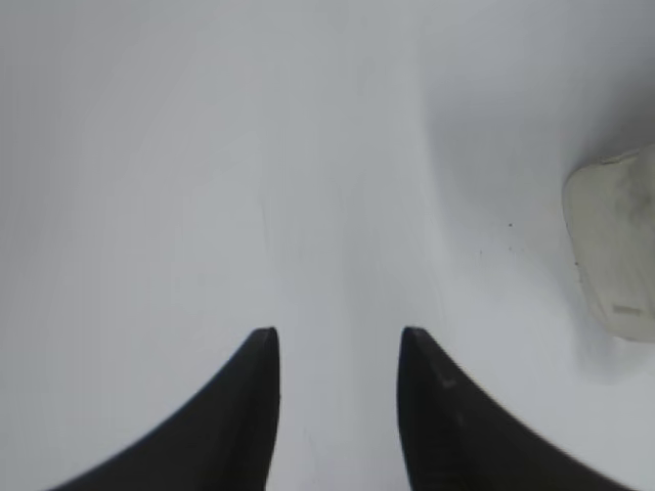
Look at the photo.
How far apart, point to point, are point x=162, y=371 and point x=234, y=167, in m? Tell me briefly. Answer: The actual distance between point x=162, y=371 and point x=234, y=167 is close to 0.171 m.
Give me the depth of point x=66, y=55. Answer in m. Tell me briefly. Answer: Looking through the camera, point x=66, y=55 is about 0.418 m away.
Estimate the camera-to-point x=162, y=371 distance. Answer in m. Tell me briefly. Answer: From where the picture was taken, point x=162, y=371 is about 0.395 m away.
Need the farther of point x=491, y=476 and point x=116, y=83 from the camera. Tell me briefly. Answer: Comparing how far point x=491, y=476 and point x=116, y=83 are from the camera, the farther is point x=116, y=83.
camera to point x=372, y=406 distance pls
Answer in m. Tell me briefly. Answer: Point x=372, y=406 lies at roughly 0.388 m from the camera.
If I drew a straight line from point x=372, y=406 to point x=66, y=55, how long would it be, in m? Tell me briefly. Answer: distance from point x=372, y=406 to point x=66, y=55 is roughly 0.375 m
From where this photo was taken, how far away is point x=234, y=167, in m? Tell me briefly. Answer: The camera is separated from point x=234, y=167 by 0.406 m.
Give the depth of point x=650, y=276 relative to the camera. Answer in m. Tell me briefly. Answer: Point x=650, y=276 has a depth from the camera of 0.290 m.
